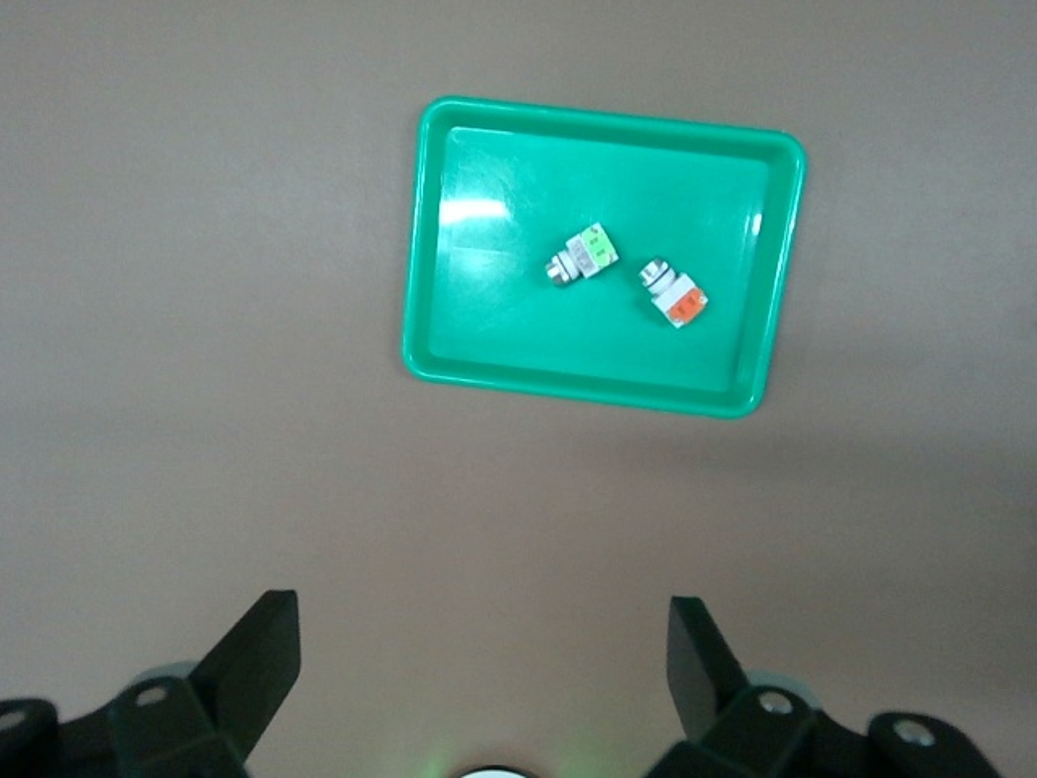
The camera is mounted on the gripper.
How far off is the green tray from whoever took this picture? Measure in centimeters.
57cm from the camera.
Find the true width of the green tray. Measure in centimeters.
Probably around 34cm.
